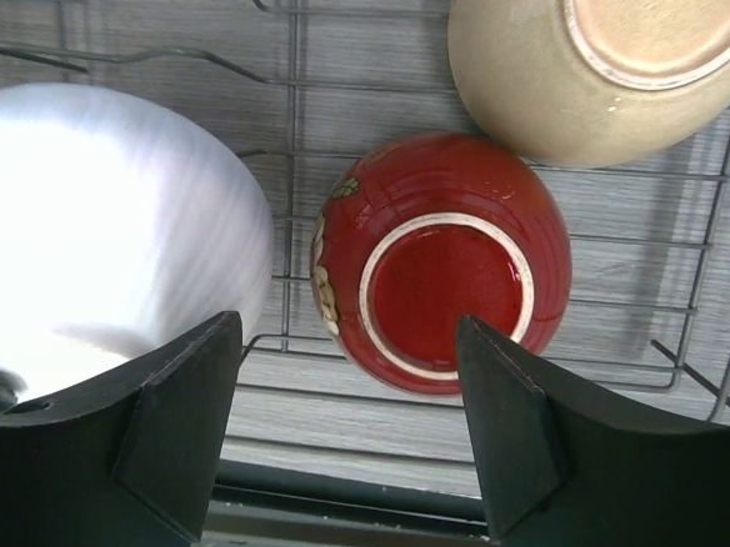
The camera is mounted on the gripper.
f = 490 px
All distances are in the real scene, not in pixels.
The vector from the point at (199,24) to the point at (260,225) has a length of 0.14 metres.
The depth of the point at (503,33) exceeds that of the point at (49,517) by 0.10 metres.
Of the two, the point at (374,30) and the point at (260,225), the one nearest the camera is the point at (260,225).
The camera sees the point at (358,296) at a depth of 0.17 metres.
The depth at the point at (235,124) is 0.24 metres.
